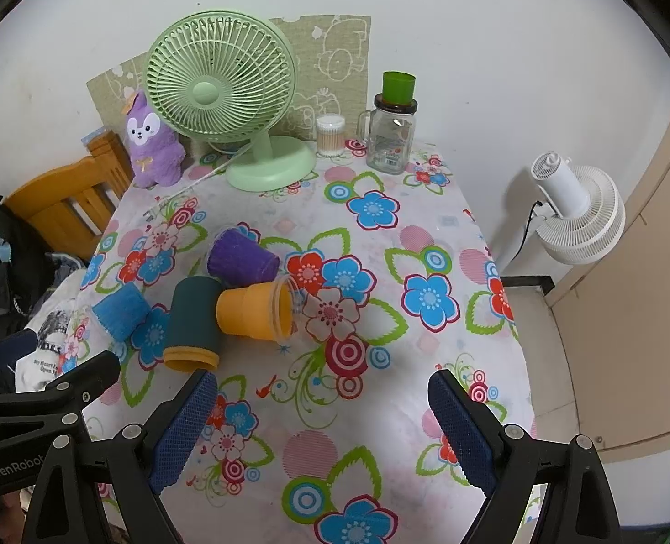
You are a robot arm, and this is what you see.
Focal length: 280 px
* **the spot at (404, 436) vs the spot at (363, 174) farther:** The spot at (363, 174).
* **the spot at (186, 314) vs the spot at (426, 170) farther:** The spot at (426, 170).
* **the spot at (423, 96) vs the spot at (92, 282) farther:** The spot at (423, 96).
